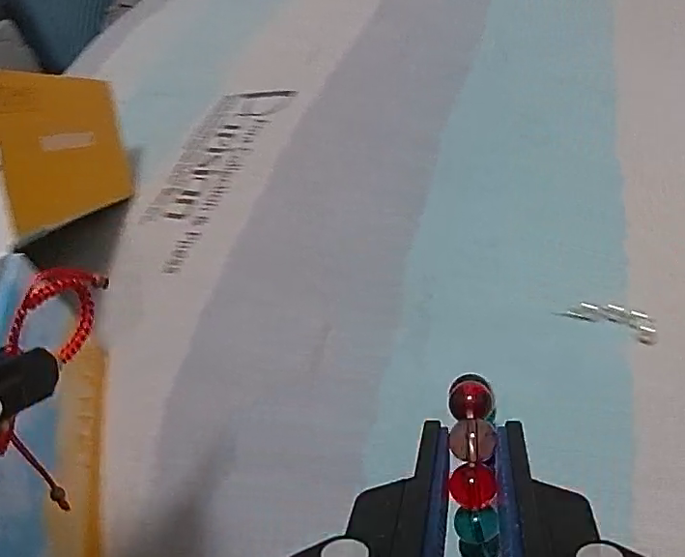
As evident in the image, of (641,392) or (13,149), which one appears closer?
(641,392)

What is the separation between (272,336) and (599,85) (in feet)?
1.177

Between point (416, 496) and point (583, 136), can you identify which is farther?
point (583, 136)

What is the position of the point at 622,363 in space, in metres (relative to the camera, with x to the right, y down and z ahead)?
(0.157, 0.048, 0.308)

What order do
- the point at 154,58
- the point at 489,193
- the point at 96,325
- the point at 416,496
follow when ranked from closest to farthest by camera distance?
1. the point at 416,496
2. the point at 489,193
3. the point at 96,325
4. the point at 154,58

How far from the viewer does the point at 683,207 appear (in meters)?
0.366

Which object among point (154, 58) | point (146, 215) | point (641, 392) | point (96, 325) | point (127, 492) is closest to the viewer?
point (641, 392)

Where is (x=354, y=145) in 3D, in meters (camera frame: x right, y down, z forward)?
(0.008, -0.117, 0.519)

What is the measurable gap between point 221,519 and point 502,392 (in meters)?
0.182

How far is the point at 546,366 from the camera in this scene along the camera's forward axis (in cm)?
32.4

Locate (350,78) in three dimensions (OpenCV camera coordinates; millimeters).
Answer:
(2, -208, 603)

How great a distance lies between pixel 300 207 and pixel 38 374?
31.0 centimetres

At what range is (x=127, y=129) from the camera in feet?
2.254

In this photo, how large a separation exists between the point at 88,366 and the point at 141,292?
0.084m

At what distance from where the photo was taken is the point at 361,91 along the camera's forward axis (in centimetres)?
57.9

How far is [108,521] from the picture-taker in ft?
1.149

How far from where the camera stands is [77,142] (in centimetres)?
46.9

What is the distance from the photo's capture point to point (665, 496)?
0.831 ft

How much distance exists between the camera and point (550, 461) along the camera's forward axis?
0.945 feet

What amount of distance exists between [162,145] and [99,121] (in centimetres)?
11.8

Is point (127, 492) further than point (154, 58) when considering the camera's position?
No

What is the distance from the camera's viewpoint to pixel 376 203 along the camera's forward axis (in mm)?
459

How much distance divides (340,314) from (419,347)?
0.206 feet
